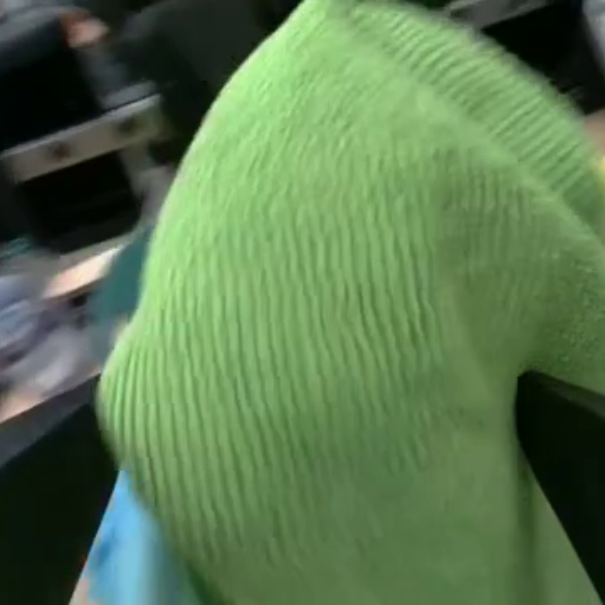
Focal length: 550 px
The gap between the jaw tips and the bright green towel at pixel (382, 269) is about 3.6 centimeters.
